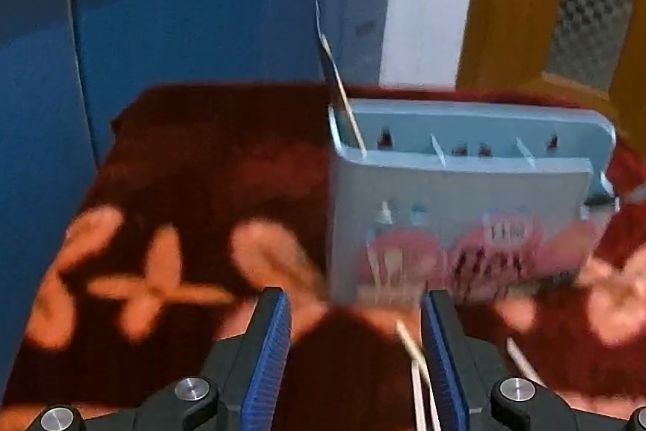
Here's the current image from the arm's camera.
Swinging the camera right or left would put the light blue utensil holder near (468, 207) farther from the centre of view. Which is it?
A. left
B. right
A
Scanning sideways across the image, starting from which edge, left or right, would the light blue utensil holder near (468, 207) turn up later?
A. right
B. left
B
